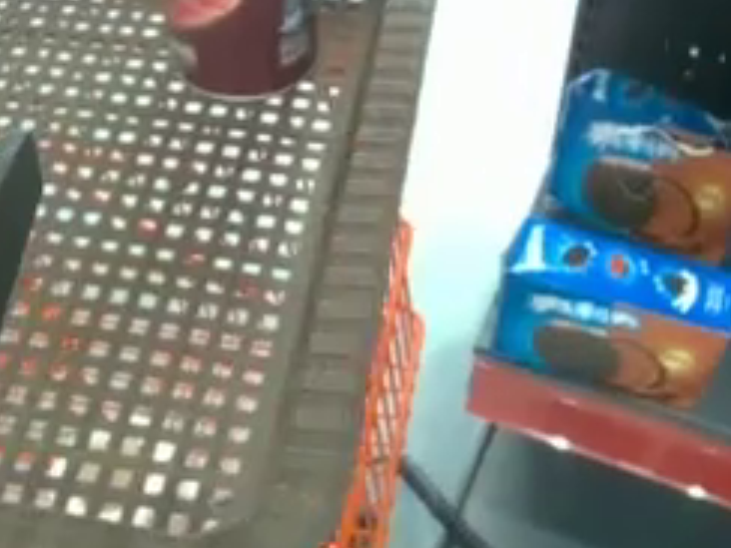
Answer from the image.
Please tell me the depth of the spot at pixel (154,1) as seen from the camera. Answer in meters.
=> 0.447 meters
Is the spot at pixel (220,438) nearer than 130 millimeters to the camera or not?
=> no
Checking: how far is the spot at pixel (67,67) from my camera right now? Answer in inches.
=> 16.5 inches
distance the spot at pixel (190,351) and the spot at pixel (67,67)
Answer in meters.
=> 0.162 meters
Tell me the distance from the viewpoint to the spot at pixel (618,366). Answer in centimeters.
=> 62.7 centimeters
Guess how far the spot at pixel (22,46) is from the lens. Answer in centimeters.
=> 42.9 centimeters
